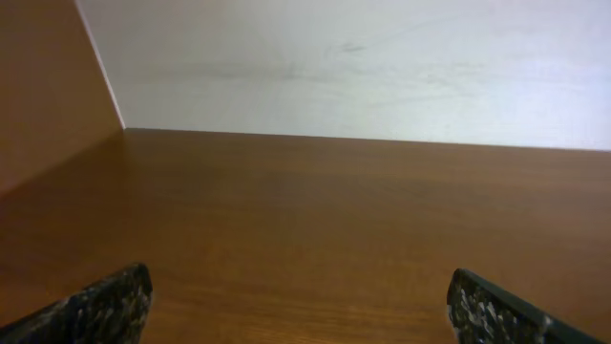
| pixel 198,133-pixel 66,263 closer to camera | Pixel 66,263 |
| pixel 154,161-pixel 125,118 closer to camera | Pixel 154,161 |
| pixel 296,316-pixel 574,44 closer to camera | Pixel 296,316 |
